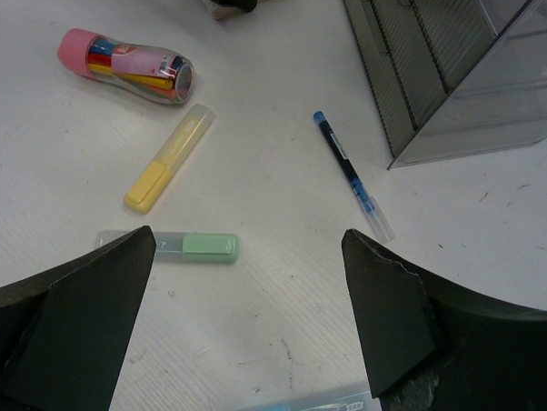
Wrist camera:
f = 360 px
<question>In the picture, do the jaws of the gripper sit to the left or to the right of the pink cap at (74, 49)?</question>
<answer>right</answer>
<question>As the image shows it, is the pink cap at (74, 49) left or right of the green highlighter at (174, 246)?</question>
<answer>left</answer>
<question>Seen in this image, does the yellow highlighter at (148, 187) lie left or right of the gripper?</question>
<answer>left</answer>
